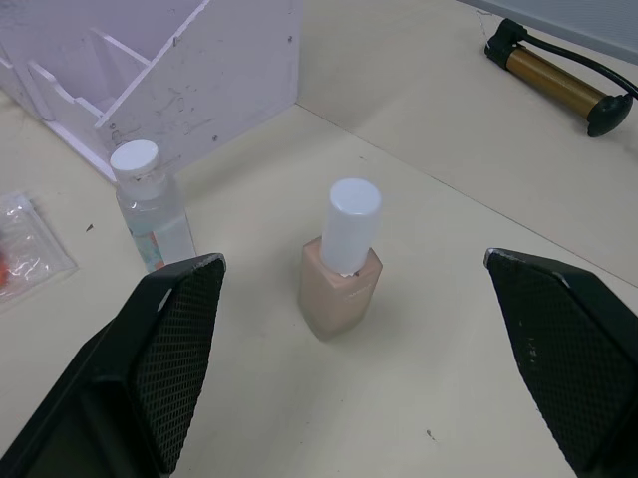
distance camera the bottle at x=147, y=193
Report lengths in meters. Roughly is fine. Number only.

0.19

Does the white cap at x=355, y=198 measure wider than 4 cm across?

No

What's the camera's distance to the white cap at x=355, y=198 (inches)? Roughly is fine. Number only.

7

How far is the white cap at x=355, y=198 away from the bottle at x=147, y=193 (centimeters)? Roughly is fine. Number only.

10

